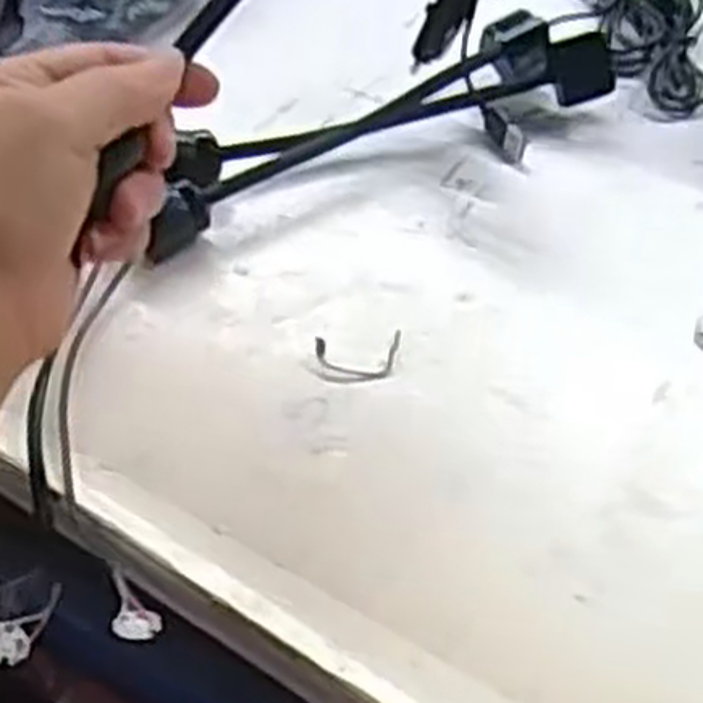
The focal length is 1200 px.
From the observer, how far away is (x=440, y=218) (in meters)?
0.544

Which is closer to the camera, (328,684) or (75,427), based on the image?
(328,684)

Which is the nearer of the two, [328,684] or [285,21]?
[328,684]

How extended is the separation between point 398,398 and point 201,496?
0.277 feet

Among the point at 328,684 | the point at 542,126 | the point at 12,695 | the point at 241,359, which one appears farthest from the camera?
the point at 12,695

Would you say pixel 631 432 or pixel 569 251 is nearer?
pixel 631 432

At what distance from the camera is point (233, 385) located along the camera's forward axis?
1.568ft

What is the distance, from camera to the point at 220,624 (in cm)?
41.6

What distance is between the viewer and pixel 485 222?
1.771 ft

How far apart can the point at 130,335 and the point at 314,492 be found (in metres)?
0.115

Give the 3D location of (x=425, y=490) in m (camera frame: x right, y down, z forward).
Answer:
(0.027, 0.051, 0.437)

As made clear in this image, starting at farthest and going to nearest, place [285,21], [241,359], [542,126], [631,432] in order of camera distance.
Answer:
[285,21] → [542,126] → [241,359] → [631,432]

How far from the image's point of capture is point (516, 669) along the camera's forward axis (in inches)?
15.10

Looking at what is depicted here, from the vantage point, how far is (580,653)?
385 mm

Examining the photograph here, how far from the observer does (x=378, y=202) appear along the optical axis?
0.556 metres

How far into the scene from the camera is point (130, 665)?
721 millimetres

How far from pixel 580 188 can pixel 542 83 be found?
62 millimetres

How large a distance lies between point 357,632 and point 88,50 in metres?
0.206

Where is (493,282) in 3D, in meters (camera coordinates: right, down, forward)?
(0.060, -0.029, 0.509)

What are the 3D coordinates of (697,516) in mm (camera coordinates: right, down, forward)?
(122, 58, 413)

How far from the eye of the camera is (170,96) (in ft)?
1.294

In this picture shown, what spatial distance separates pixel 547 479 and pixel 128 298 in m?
0.199

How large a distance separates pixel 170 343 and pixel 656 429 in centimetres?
19.8
